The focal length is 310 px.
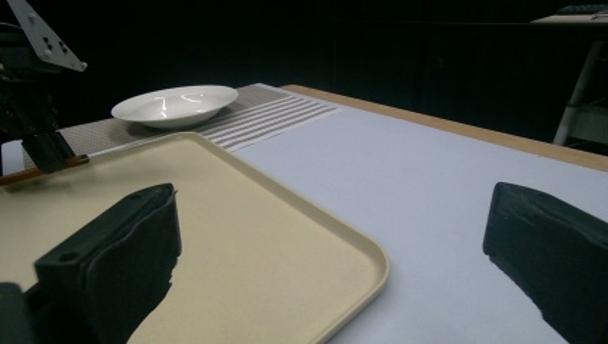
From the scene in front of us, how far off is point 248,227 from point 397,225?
13.2 cm

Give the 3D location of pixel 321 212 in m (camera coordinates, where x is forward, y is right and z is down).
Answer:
(0.271, 0.016, 0.036)

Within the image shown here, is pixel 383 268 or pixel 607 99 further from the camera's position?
pixel 607 99

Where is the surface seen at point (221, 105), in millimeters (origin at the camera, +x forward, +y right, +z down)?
(514, -135, -110)

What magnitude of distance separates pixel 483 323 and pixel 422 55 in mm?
1266

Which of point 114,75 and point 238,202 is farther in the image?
point 114,75

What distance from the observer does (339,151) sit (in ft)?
1.35

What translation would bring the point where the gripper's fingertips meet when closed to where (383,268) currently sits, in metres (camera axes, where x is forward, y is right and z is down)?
(0.104, 0.047, 0.061)

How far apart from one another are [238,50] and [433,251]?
0.84 metres

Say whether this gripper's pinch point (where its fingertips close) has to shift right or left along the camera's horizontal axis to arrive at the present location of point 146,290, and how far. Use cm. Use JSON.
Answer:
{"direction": "left", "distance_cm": 4.5}

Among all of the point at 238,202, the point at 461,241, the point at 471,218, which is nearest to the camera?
the point at 461,241

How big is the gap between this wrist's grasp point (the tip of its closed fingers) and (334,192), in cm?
21.4

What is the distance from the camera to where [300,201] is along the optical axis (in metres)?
0.29

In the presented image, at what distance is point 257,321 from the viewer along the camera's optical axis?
0.19 meters

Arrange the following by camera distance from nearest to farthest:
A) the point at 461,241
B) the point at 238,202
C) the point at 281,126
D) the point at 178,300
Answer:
the point at 178,300 → the point at 461,241 → the point at 238,202 → the point at 281,126

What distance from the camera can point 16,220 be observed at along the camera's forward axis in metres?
0.30

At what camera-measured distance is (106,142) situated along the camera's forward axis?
472 millimetres

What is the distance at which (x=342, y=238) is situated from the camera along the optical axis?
0.834ft

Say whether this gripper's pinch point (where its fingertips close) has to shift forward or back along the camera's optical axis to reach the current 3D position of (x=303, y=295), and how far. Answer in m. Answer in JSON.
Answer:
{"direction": "forward", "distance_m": 0.097}

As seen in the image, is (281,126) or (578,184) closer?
(578,184)

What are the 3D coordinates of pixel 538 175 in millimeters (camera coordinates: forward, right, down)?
(338, 256, 4)

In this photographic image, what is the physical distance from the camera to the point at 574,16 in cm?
100.3

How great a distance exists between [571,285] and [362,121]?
1.488ft

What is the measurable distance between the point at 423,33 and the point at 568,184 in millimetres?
1068

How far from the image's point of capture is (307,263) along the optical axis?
0.774 feet

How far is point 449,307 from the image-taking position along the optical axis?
0.20m
